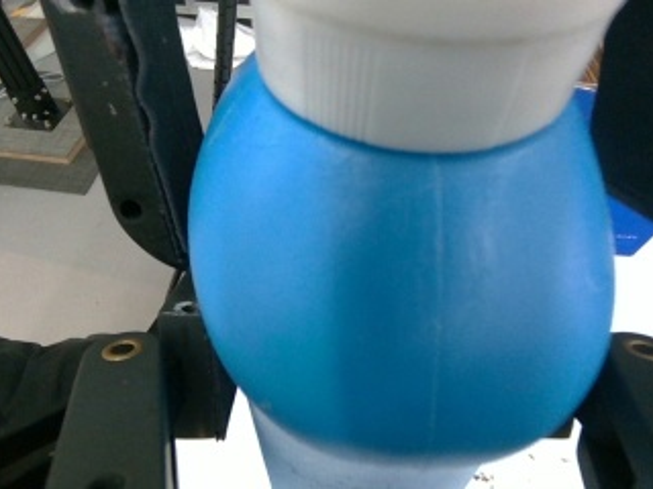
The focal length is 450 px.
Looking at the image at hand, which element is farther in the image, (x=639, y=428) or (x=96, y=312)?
(x=96, y=312)

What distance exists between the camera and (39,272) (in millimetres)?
1159

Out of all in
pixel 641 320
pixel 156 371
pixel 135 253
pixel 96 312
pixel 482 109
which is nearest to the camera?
pixel 482 109

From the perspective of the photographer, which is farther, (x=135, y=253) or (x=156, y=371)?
(x=135, y=253)

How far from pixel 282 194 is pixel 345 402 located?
1.12 inches

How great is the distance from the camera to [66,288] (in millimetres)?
1136

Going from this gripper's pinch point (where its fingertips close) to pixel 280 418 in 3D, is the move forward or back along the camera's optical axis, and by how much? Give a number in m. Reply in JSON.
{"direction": "back", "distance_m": 0.049}

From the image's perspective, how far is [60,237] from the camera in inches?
48.40

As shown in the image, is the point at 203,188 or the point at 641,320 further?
the point at 641,320

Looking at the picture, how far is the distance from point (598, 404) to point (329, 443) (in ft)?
0.15

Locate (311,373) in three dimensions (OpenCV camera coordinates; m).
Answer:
(-0.002, 0.017, 0.058)

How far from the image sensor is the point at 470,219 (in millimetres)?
51

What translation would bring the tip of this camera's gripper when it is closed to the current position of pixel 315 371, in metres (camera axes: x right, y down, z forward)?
(-0.007, 0.010, -0.055)

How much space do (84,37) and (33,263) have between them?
53.54 inches

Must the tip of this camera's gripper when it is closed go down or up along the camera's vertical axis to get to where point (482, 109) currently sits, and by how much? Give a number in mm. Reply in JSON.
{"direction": "up", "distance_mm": 20}

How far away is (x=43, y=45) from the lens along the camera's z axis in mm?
1814

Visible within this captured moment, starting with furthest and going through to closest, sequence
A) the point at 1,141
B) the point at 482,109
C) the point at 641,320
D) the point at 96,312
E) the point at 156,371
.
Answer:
the point at 1,141 → the point at 96,312 → the point at 641,320 → the point at 156,371 → the point at 482,109

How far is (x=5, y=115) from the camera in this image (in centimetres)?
149.4

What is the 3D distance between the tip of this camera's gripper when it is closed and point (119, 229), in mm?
1290

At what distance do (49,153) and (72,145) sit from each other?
2.80 inches

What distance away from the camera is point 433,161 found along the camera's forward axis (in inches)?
1.93

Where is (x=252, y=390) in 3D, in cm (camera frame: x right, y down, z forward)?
(-1.1, 2.1, 6.3)

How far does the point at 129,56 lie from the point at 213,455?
0.29 m

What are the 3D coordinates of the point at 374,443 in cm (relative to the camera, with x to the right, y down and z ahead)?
(0.7, 2.7, 6.0)

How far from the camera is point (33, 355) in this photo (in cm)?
41.8

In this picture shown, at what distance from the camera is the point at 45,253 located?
3.918ft
